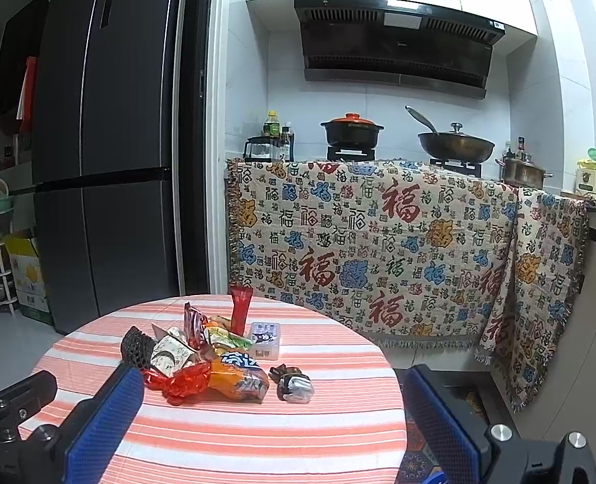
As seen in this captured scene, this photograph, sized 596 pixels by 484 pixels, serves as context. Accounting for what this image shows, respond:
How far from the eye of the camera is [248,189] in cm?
98.2

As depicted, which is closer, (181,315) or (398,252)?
(181,315)

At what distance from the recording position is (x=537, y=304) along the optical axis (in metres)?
0.698

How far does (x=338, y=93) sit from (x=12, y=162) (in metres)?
2.093

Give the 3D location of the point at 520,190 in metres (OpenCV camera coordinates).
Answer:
(0.709, -0.178, 0.821)

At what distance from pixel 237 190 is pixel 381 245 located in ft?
1.567

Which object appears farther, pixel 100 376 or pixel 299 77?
pixel 299 77

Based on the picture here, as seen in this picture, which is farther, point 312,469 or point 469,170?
point 469,170

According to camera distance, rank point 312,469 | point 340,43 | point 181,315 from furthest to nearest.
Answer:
point 340,43
point 181,315
point 312,469

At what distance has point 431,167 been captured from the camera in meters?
0.931

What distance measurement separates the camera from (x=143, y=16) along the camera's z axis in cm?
82.5

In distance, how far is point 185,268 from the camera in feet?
3.377

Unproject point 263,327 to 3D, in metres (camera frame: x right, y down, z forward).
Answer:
(-0.065, 0.163, 0.593)

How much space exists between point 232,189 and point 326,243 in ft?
1.134

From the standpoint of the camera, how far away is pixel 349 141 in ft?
3.797

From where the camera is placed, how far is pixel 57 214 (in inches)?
41.41

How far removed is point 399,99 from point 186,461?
1561mm

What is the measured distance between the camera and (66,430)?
58 millimetres

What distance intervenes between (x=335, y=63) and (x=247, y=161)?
684 mm

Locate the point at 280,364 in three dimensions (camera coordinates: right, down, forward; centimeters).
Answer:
(-2.8, 21.2, 52.1)

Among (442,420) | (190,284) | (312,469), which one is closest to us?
(442,420)

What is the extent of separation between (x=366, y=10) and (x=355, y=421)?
137.1cm

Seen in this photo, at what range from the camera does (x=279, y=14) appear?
1180 millimetres
